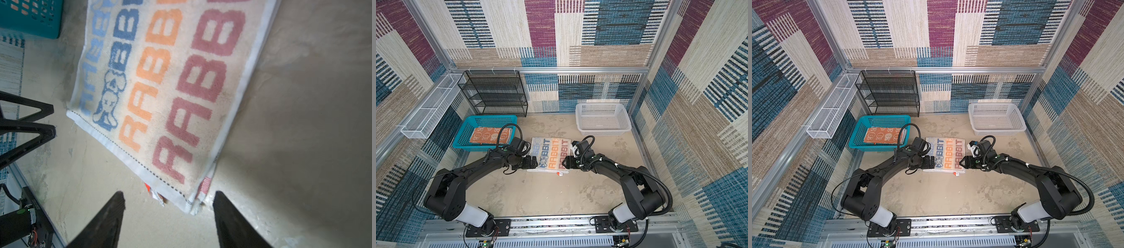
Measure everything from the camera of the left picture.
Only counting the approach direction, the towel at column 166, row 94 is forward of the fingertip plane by 9.3 cm.
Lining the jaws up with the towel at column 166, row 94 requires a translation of 0.1 cm to the left and 4.0 cm up.
